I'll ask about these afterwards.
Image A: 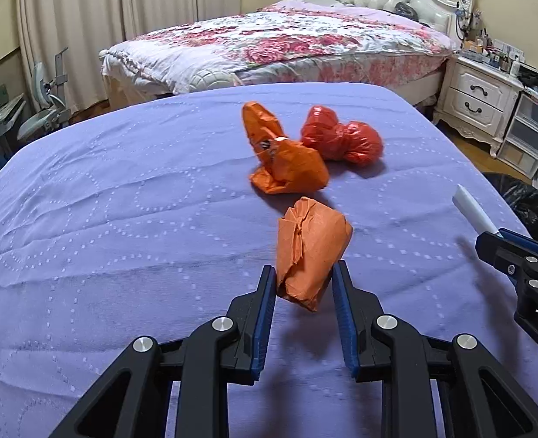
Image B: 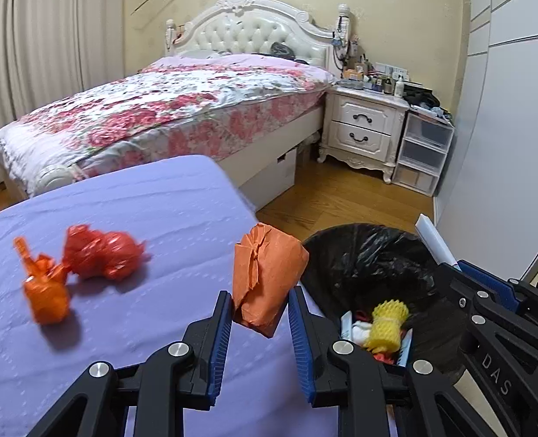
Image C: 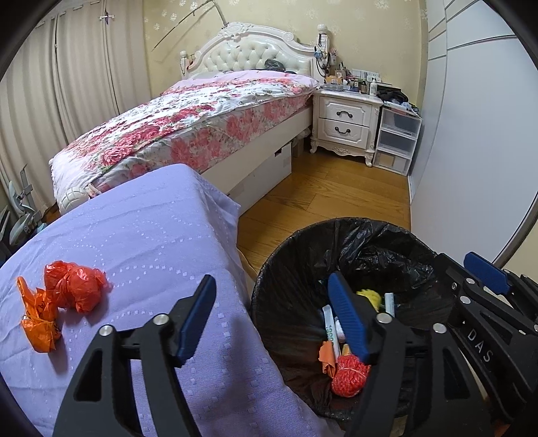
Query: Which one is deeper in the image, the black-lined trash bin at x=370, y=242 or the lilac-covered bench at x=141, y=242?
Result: It's the black-lined trash bin.
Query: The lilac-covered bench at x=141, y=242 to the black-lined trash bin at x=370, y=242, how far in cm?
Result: My estimate is 29.8 centimetres.
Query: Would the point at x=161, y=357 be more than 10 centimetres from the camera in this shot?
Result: no
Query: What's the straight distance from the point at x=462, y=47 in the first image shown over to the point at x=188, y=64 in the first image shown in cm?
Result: 190.6 centimetres or so.
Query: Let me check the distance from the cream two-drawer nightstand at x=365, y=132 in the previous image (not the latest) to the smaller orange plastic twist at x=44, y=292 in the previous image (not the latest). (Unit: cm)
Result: About 173.9 centimetres.
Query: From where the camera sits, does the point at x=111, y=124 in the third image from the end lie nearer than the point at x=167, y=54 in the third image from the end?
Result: yes
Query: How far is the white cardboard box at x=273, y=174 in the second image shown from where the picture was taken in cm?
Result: Close to 133.7 centimetres.
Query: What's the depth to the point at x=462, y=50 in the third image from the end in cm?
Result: The camera is 119.1 centimetres from the point at x=462, y=50 in the third image from the end.
